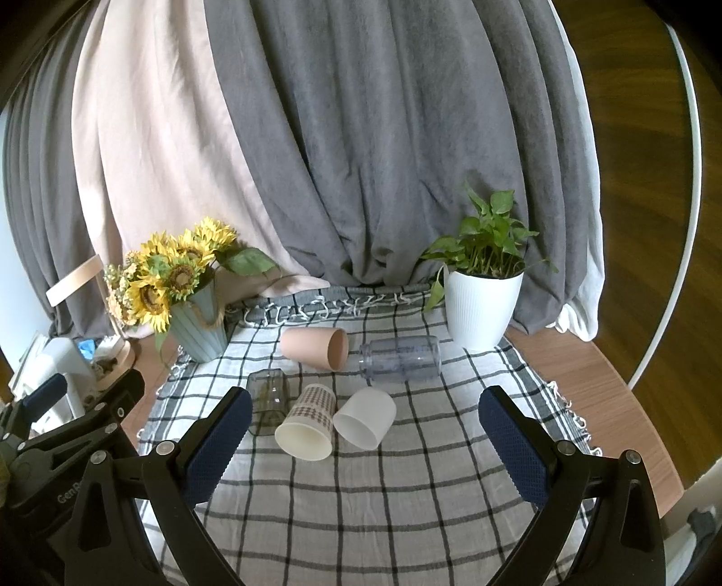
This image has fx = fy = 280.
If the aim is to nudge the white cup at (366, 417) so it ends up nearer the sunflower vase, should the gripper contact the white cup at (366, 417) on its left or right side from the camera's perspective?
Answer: right
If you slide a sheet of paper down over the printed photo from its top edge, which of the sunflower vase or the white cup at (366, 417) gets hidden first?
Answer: the sunflower vase
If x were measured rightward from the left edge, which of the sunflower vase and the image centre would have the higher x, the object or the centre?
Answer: the centre
